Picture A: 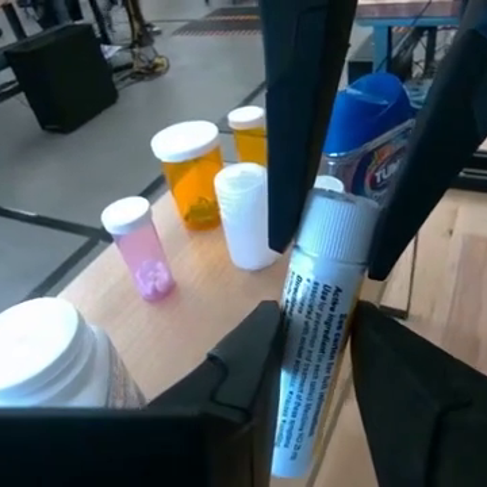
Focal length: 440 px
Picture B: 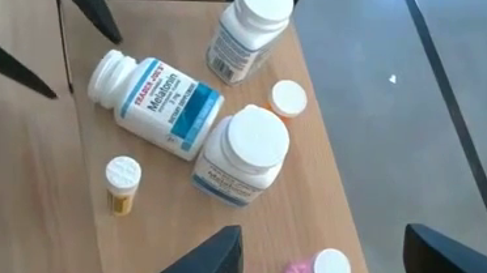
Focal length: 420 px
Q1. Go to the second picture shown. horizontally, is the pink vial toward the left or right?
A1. right

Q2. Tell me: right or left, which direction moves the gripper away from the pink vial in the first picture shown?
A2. right

